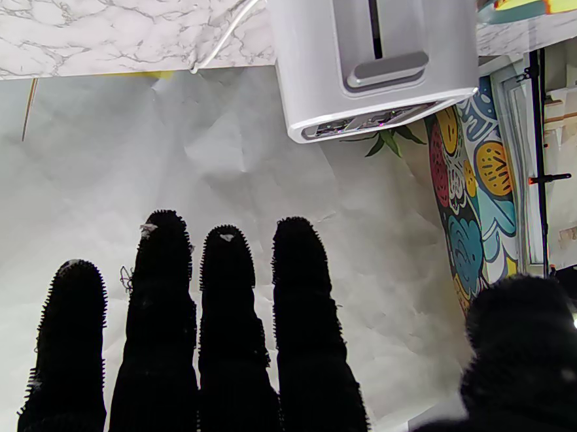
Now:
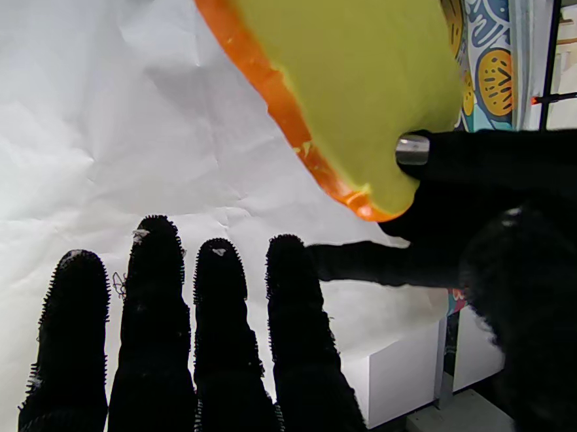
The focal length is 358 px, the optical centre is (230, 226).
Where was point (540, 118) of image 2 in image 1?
[539, 197]
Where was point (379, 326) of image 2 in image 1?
[414, 391]
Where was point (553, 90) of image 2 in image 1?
[547, 171]
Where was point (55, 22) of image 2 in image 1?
[141, 150]
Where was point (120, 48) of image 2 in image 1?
[184, 162]
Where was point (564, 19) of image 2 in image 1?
[553, 100]
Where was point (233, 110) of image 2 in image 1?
[273, 204]
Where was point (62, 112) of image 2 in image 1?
[142, 214]
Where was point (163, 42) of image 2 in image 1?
[216, 155]
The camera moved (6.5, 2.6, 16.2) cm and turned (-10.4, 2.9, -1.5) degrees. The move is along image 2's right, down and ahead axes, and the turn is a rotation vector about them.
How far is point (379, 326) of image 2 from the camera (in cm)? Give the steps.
Same point in image 1: (414, 391)
Lens distortion: small
With the camera's turn undone = (414, 391) rotated by (10.4, -2.9, 1.5) degrees = (378, 319)
Parallax in y = 319 - 326 = -7 px, too small to triangulate
Estimated depth ≈ 96.6 cm
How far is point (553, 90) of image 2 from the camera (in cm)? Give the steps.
Same point in image 1: (547, 171)
Lens distortion: too large to triangulate
Estimated depth ≈ 105.7 cm
